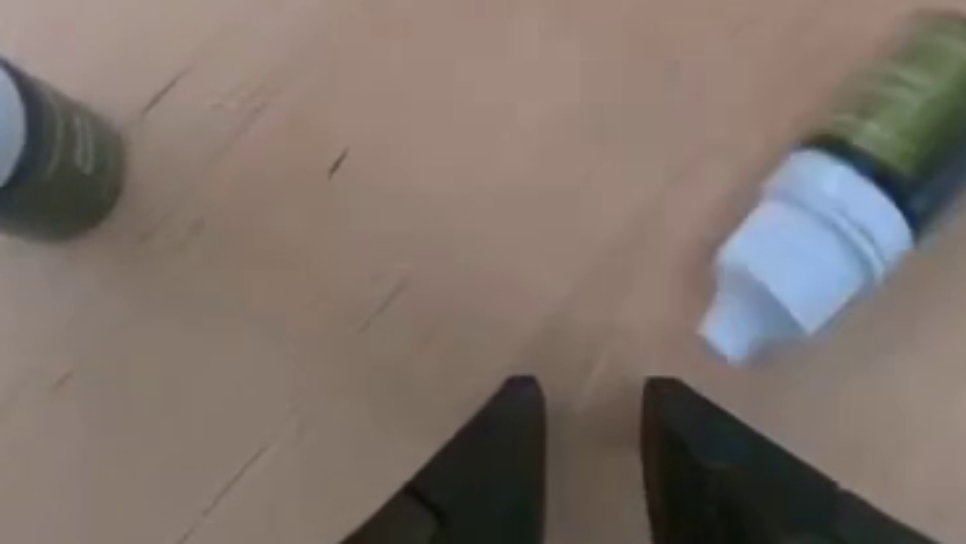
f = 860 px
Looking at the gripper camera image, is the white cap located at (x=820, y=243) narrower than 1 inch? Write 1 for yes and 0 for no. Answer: 1
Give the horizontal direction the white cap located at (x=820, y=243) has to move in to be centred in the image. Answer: left
